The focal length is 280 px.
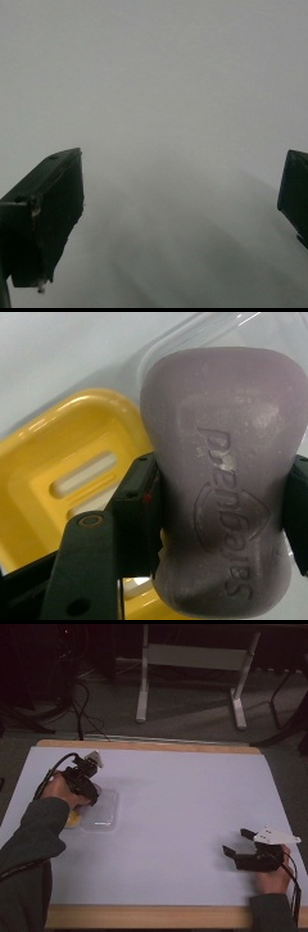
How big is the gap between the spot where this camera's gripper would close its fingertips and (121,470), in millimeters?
64

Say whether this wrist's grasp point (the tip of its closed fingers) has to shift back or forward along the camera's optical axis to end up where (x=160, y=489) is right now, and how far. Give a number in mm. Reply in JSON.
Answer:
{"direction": "back", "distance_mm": 29}

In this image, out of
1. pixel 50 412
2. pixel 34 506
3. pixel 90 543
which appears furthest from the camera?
pixel 34 506

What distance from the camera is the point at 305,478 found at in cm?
7.2

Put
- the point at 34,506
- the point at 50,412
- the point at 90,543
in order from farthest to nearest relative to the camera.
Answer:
1. the point at 34,506
2. the point at 50,412
3. the point at 90,543

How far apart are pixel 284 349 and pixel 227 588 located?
0.409 feet

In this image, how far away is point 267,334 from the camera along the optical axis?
0.453ft

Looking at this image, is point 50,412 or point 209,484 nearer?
point 209,484

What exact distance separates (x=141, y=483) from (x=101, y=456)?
85 millimetres

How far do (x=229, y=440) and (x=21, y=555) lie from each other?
12.1 cm

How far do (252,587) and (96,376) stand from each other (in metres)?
0.13

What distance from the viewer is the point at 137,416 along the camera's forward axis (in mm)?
122

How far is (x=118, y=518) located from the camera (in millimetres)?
71

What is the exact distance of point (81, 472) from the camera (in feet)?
0.53

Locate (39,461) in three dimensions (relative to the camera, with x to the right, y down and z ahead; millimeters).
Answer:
(-59, -2, 156)

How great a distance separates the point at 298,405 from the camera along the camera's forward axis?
67 mm

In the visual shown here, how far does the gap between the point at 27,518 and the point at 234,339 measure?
0.466 ft

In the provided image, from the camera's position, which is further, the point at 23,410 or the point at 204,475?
the point at 23,410

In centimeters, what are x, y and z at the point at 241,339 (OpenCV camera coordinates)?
(4.6, -6.6, 14.1)

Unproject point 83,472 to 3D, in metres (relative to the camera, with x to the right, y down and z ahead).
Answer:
(-0.038, 0.004, 0.161)

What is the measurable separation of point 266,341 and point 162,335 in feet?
0.18

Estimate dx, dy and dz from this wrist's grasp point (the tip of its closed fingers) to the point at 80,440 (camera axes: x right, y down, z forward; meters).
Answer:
(-0.065, -0.021, 0.044)

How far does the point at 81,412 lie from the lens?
0.13 meters

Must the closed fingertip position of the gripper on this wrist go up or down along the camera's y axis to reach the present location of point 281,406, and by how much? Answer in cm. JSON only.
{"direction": "up", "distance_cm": 2.2}

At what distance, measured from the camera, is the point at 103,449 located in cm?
15.6

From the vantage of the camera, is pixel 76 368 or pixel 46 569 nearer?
pixel 46 569

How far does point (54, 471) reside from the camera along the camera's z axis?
0.16 m
